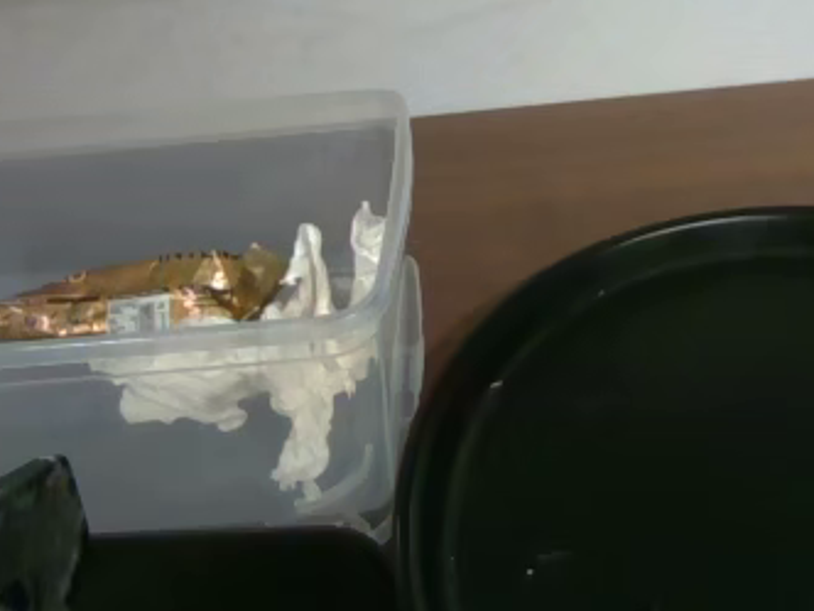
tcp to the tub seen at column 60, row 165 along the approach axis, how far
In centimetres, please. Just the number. 30.3
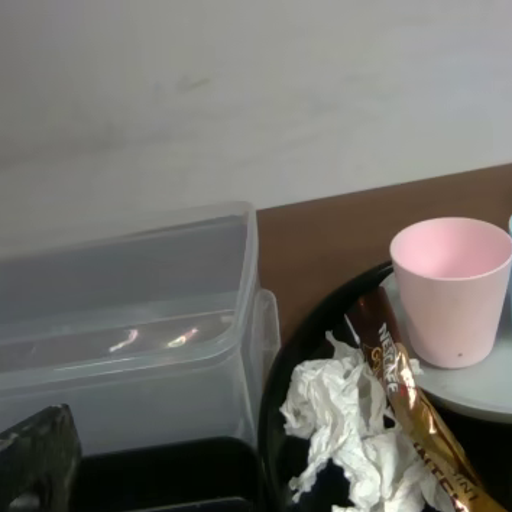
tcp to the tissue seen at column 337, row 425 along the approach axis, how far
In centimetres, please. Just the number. 12.7
